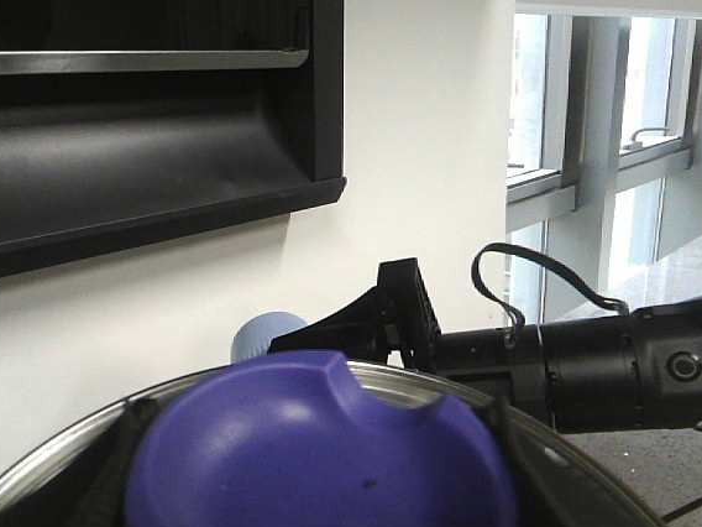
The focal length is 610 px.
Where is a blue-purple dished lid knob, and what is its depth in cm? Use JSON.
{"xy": [281, 481], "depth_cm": 8.7}
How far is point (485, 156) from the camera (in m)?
0.800
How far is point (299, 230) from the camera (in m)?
0.615
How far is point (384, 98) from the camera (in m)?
0.652
